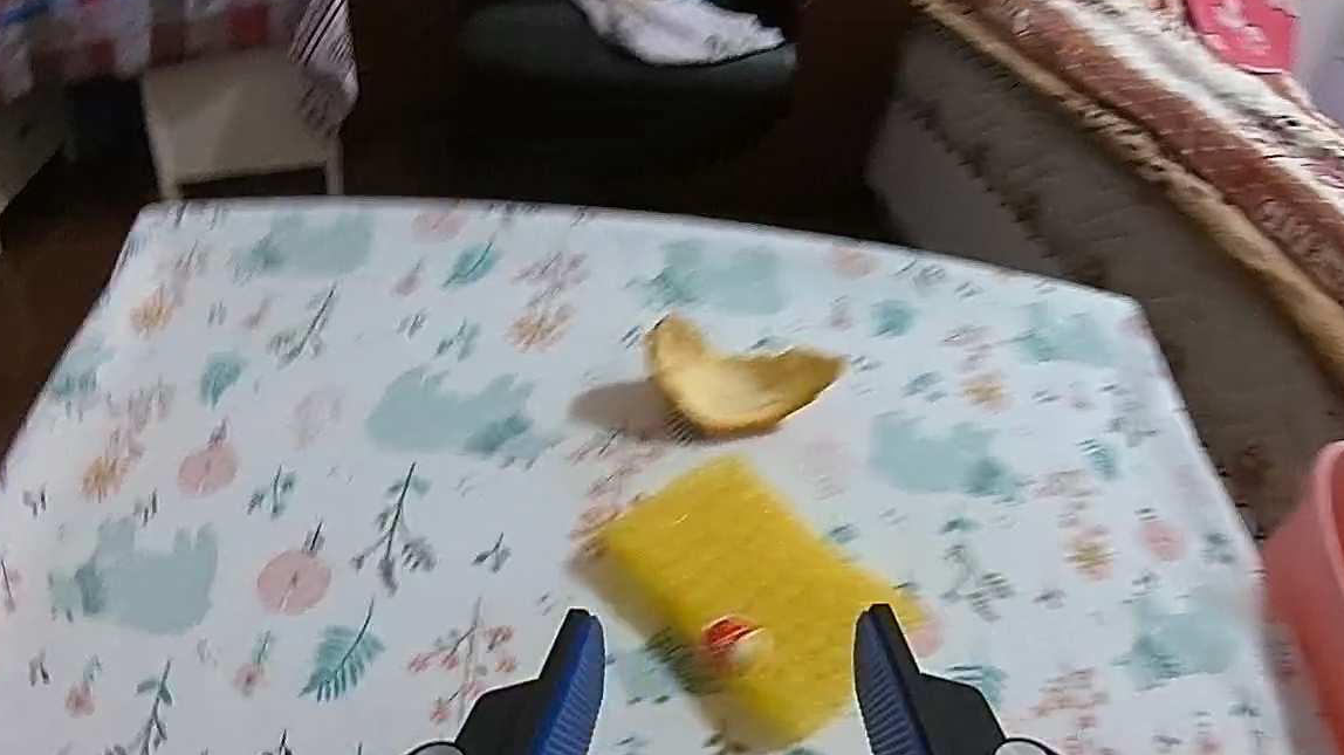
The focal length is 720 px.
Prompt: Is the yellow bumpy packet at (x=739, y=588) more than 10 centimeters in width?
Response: no

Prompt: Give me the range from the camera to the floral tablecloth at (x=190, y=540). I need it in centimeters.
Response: 17.5 centimeters.

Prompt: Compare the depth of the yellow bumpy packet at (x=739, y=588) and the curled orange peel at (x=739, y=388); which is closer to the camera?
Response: The yellow bumpy packet, I think.

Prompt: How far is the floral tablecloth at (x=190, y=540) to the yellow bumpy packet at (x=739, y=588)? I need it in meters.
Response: It's about 0.171 meters.

